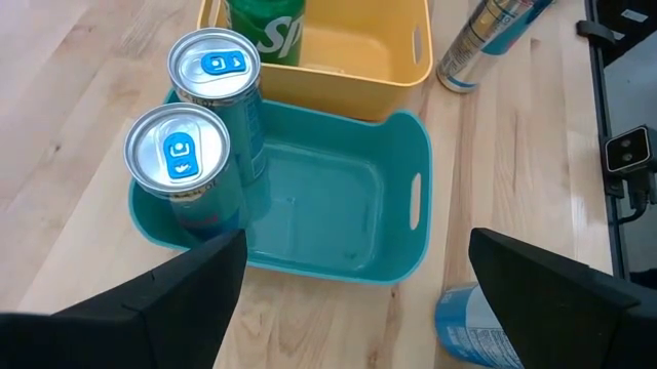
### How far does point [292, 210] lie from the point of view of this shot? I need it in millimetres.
313mm

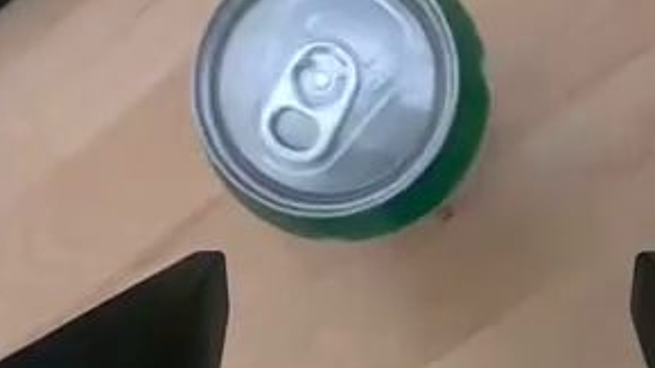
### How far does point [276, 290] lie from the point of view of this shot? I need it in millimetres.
277mm

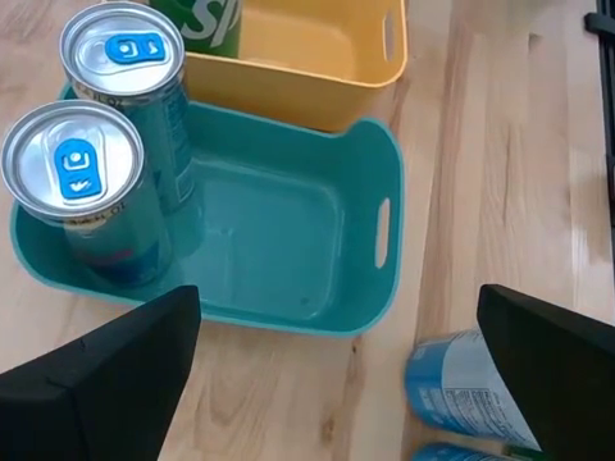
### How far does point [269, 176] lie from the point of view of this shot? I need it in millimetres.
332mm

